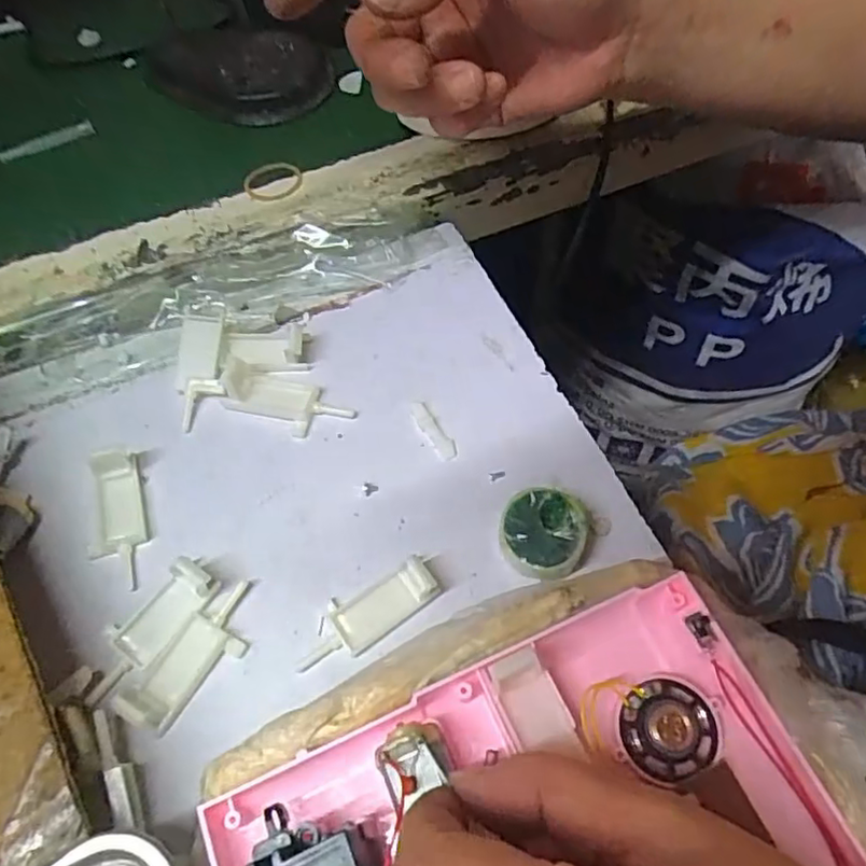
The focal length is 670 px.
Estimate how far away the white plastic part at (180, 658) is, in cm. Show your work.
Edges: (118, 715), (251, 583)
Real size ~ 7.0 cm
Size in the image = sqrt((251 - 118)**2 + (715 - 583)**2) = 187 px
Depth = focal length * real size / size in the image = 670 * 7.0 / 187 = 25.1 cm
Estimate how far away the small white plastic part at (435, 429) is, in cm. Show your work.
Edges: (411, 403), (453, 459)
Real size ~ 3.0 cm
Size in the image = sqrt((453 - 411)**2 + (459 - 403)**2) = 70 px
Depth = focal length * real size / size in the image = 670 * 3.0 / 70 = 28.7 cm
